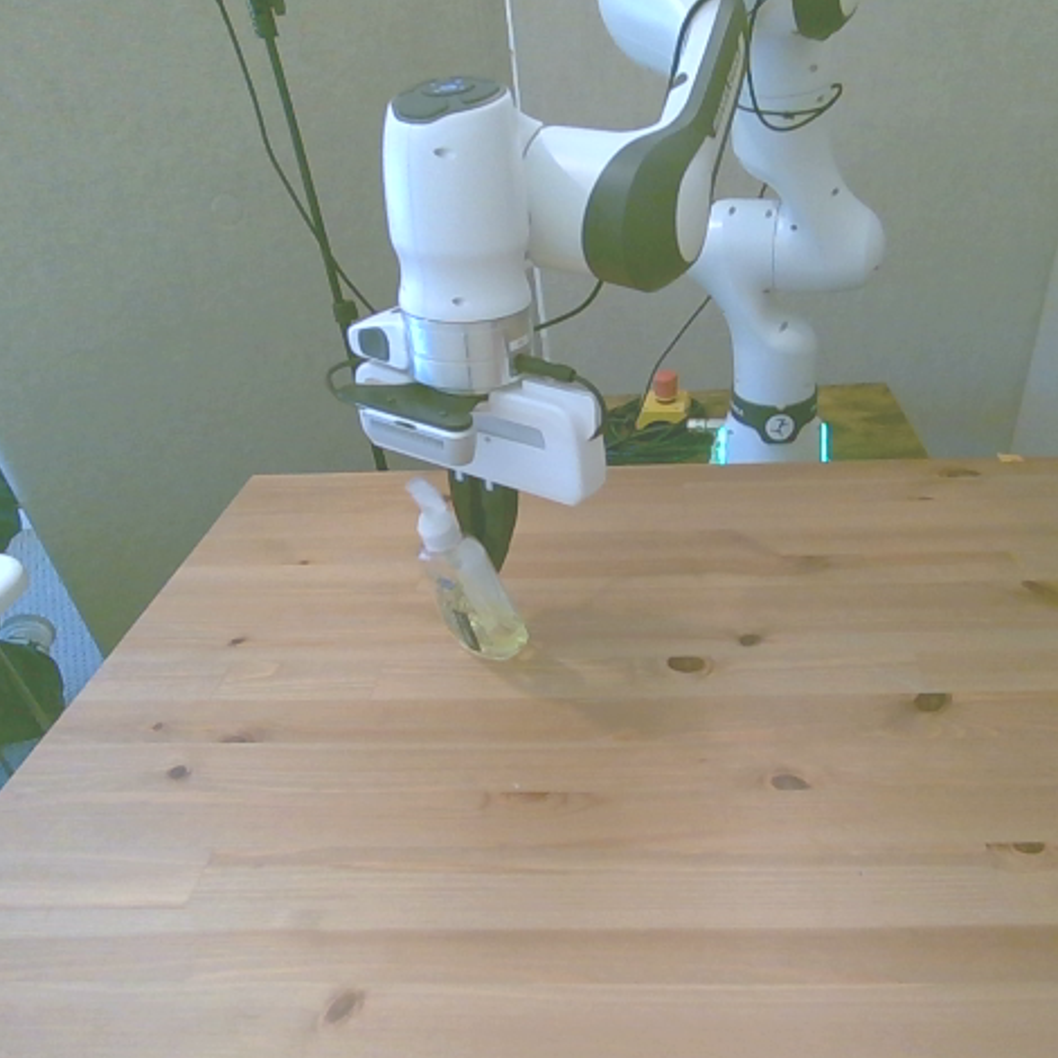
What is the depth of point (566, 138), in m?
0.575
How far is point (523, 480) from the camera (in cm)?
61.8
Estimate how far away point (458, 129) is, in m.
0.501
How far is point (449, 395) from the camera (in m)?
0.598
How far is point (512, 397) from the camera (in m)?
0.587
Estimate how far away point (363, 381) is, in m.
0.645
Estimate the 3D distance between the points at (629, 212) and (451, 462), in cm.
22.1
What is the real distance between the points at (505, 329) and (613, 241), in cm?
8.8
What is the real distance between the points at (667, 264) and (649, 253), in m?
0.017
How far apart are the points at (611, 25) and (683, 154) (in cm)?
21.8
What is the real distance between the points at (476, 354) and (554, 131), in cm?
15.8
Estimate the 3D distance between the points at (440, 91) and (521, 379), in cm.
17.7
